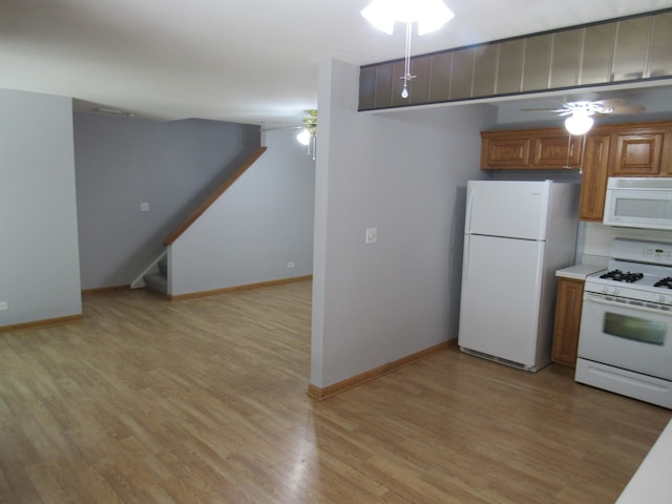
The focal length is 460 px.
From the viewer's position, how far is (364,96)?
3.33m

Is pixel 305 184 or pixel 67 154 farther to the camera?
pixel 305 184

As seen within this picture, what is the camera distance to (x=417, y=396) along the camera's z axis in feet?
11.7

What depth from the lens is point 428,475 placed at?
2592 millimetres

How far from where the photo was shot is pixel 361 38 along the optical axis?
2.61 m

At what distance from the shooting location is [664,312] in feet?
11.1

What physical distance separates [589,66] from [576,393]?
2.62 metres

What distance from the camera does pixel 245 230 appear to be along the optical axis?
670 centimetres

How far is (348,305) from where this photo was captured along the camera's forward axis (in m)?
3.55

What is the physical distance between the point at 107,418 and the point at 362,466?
1791 millimetres

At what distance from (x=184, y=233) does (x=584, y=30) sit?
508cm

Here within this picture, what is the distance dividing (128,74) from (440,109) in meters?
2.69

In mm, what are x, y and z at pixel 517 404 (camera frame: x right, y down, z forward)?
(1389, 1171, 3490)

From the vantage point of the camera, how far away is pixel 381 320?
387 centimetres

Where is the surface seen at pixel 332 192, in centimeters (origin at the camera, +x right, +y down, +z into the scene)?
(-3, -43, 329)

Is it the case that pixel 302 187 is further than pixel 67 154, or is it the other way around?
pixel 302 187

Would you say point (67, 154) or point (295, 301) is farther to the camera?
point (295, 301)

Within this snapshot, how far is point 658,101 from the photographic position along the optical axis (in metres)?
3.92

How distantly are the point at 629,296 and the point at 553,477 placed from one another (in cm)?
170

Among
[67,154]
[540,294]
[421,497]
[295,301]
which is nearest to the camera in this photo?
[421,497]

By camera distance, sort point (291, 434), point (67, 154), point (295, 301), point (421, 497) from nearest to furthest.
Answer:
point (421, 497) < point (291, 434) < point (67, 154) < point (295, 301)

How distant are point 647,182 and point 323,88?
272 centimetres

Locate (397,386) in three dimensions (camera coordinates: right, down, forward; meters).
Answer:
(0.50, 1.10, 3.72)
